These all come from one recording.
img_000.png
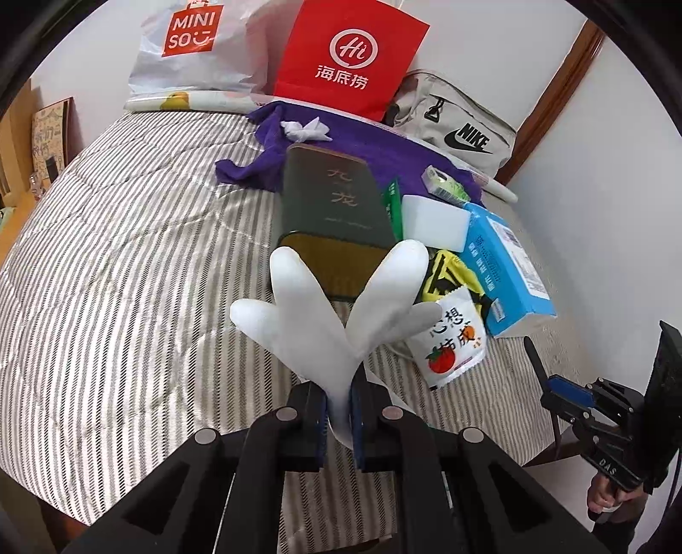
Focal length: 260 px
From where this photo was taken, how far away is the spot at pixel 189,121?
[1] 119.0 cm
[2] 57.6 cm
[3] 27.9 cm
[3] 27.9 cm
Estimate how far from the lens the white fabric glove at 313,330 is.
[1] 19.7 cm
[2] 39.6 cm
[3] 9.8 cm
[3] 9.8 cm
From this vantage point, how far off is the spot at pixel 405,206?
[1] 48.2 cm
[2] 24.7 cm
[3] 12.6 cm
[2] 24.7 cm
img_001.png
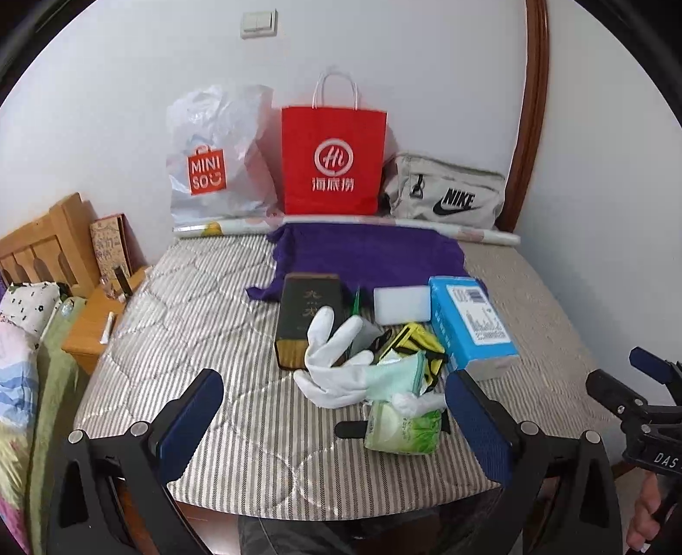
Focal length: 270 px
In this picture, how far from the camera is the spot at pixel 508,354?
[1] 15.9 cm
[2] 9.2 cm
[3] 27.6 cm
[3] 27.6 cm
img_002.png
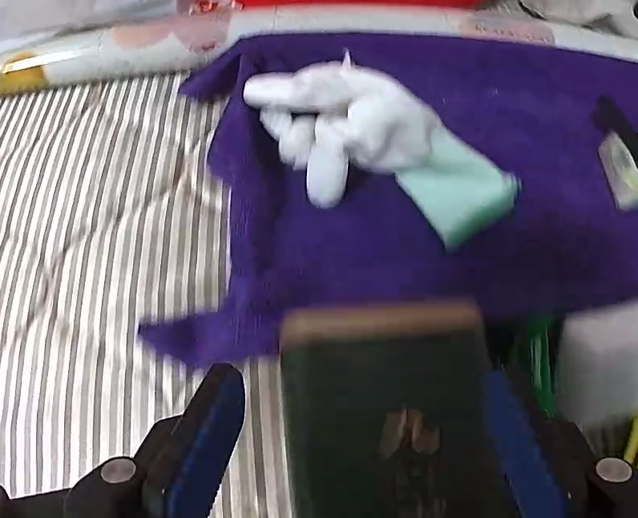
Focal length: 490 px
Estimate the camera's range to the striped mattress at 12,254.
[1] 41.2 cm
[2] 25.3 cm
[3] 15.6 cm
[2] 25.3 cm
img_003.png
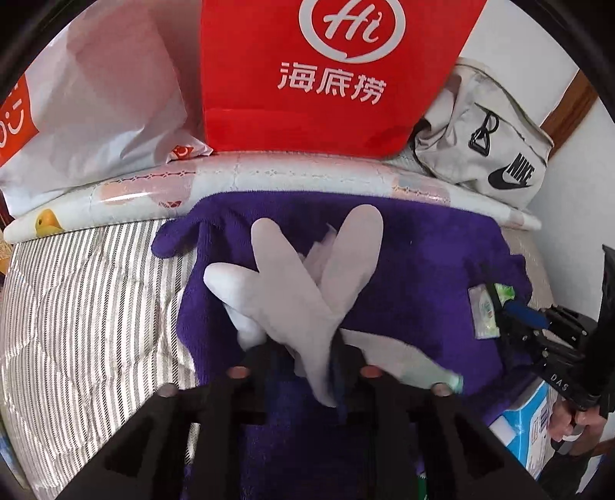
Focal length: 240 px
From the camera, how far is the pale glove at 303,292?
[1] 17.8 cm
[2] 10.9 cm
[2] 10.9 cm
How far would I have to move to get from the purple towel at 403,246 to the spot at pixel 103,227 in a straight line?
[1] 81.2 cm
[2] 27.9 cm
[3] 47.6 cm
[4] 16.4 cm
[2] 27.9 cm
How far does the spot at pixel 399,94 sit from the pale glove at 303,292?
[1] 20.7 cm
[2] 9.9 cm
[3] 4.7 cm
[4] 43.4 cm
[1] 20.7 cm
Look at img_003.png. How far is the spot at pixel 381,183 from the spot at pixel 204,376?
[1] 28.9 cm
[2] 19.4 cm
[2] 19.4 cm
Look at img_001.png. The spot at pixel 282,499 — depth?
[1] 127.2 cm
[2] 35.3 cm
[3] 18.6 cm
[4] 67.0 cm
[3] 18.6 cm
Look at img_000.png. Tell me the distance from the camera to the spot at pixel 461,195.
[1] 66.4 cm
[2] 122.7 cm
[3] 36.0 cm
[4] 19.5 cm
[3] 36.0 cm
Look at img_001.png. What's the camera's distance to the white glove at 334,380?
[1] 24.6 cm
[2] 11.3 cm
[1] 24.6 cm
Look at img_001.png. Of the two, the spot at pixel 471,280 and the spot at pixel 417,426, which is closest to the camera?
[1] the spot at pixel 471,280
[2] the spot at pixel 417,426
[2] the spot at pixel 417,426
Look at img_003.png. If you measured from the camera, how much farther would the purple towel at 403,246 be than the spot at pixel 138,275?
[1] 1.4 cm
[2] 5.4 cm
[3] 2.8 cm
[2] 5.4 cm
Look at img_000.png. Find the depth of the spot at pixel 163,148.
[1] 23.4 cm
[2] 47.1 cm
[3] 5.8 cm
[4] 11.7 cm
[1] 23.4 cm
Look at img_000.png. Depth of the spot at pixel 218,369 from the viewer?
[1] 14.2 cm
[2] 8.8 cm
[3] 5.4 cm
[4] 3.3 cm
[1] 14.2 cm
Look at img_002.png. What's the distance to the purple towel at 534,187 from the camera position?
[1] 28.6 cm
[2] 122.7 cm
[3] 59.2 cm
[1] 28.6 cm
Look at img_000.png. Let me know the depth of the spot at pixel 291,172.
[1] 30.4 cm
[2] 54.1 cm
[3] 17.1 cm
[3] 17.1 cm
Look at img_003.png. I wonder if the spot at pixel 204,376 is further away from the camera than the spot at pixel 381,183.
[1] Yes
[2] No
[2] No
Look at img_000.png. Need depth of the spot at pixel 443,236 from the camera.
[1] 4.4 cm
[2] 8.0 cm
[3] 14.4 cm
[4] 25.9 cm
[4] 25.9 cm
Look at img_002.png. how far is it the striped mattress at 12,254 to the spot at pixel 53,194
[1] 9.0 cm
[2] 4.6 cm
[2] 4.6 cm
